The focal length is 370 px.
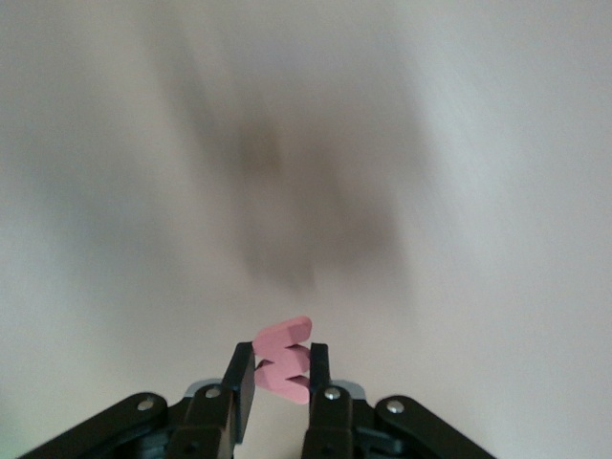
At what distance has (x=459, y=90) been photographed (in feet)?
0.597

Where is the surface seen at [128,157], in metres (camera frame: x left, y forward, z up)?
(0.108, 0.222, 0.044)

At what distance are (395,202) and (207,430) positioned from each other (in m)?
0.148

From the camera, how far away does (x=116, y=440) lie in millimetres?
96

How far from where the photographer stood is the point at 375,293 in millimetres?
221

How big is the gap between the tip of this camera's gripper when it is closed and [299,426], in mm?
123

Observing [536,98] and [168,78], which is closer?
[536,98]

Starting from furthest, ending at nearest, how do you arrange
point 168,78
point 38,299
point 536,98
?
1. point 38,299
2. point 168,78
3. point 536,98

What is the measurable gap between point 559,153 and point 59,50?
10.90 inches

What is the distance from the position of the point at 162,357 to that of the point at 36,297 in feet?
0.331

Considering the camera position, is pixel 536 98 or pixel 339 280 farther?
pixel 339 280

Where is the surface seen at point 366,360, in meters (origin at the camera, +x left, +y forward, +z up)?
(-0.037, 0.235, -0.082)

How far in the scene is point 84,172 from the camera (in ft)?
0.754

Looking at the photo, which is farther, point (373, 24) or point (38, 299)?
point (38, 299)

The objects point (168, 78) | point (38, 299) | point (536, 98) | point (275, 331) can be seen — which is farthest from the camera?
point (38, 299)

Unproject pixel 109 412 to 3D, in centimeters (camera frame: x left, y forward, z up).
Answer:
(5.8, 10.7, -5.3)

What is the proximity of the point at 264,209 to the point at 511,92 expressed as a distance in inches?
5.57

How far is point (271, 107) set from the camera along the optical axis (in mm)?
200

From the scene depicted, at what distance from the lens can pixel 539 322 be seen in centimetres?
20.9

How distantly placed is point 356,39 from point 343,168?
64 mm

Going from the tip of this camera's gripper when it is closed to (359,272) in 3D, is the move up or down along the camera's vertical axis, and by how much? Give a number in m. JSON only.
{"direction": "up", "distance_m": 0.036}

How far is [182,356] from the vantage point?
0.259 m

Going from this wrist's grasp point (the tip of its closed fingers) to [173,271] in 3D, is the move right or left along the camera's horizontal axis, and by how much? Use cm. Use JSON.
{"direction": "left", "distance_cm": 7.7}

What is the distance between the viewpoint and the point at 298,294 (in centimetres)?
22.9

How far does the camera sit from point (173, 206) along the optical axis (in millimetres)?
226

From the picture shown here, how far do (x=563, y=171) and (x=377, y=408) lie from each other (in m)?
0.156

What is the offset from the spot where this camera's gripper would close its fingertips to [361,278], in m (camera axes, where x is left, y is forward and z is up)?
(-0.042, 0.056, 0.031)
